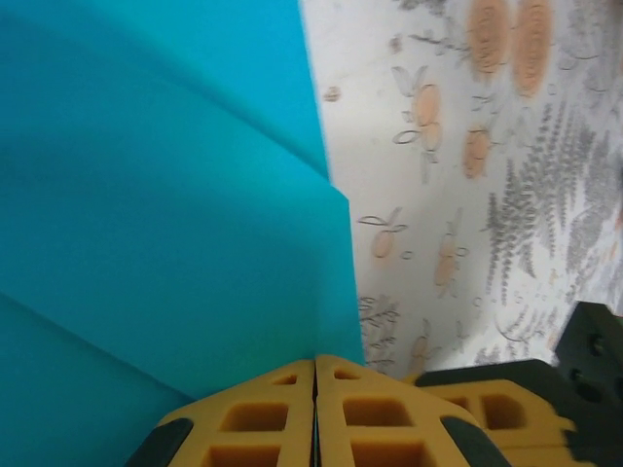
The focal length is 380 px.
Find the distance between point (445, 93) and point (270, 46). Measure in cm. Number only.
6.7

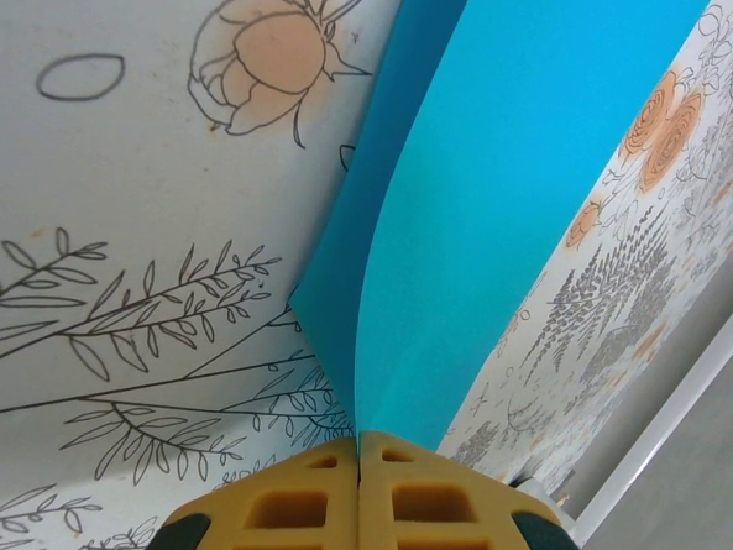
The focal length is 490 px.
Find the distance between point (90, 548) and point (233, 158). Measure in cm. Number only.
7.5

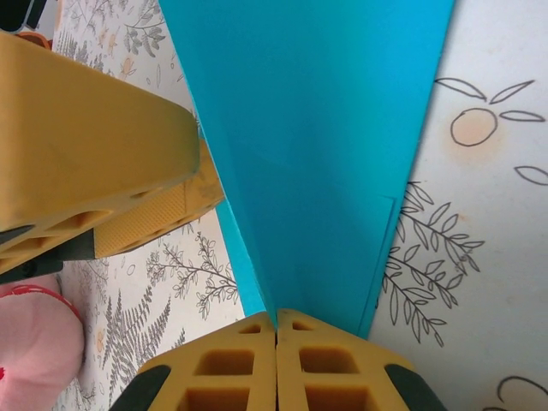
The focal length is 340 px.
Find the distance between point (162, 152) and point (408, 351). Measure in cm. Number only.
7.1

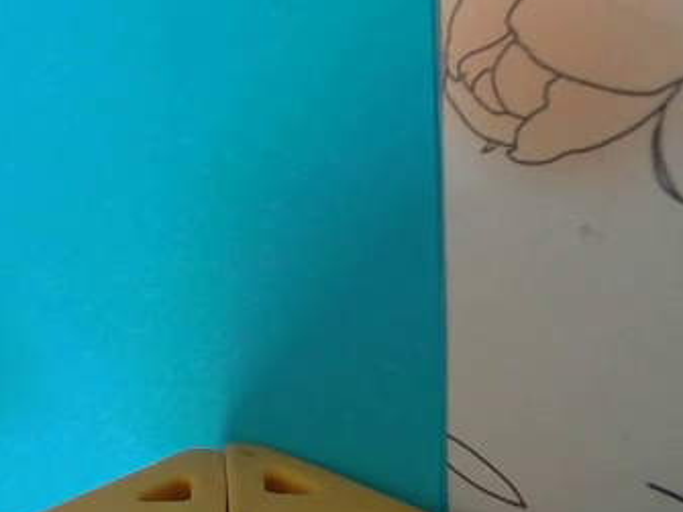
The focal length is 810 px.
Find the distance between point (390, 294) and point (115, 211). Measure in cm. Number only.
3.6

